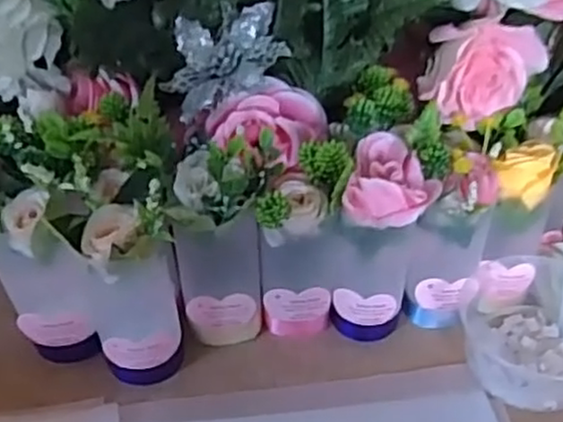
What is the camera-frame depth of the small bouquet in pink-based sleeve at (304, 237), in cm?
46.6
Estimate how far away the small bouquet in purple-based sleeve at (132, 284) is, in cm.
43.4
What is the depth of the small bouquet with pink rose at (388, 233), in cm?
47.9
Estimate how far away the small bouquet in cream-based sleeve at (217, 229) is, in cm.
45.4
